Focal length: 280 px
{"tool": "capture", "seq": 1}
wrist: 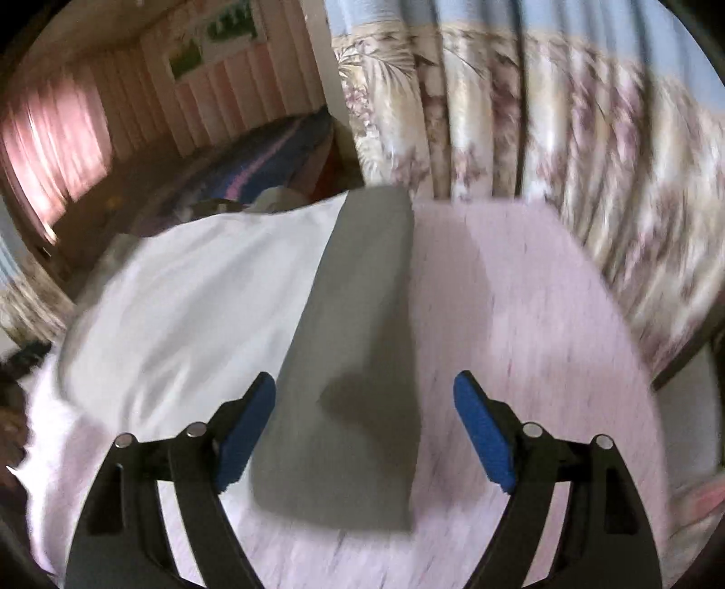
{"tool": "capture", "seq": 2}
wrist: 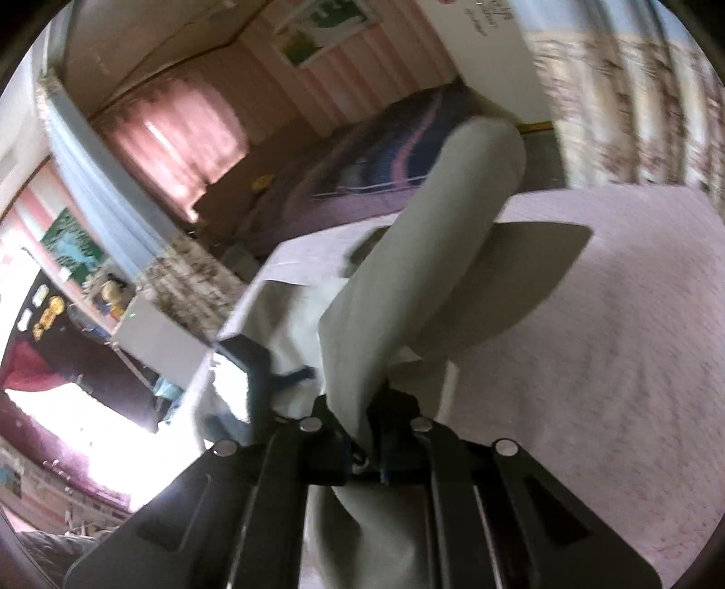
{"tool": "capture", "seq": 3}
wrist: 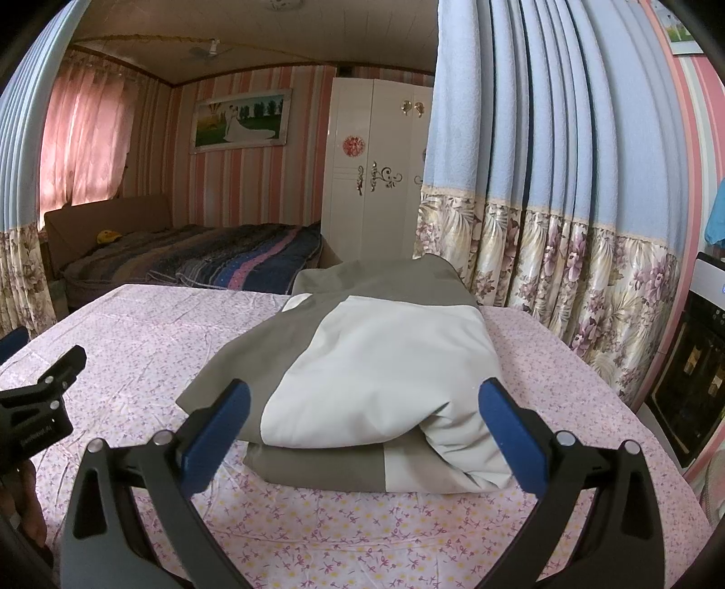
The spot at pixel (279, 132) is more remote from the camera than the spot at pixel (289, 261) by 1123 mm.
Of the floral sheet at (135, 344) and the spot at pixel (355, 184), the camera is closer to the floral sheet at (135, 344).
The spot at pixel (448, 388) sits 167 mm from the camera.
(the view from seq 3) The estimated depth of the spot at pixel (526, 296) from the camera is 586 mm.
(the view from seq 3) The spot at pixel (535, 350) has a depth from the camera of 404 mm.
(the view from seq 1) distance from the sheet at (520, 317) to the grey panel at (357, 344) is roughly 138 mm
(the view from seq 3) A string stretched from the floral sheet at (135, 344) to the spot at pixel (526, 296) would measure 796 mm.
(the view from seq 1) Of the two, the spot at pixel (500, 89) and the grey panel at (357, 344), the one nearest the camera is the grey panel at (357, 344).
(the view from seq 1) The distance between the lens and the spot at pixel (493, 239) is 278 mm.
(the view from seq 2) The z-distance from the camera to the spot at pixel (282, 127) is 2968 mm.
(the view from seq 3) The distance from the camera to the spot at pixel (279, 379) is 202 mm.
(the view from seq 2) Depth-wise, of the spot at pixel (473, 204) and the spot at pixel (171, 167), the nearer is the spot at pixel (473, 204).
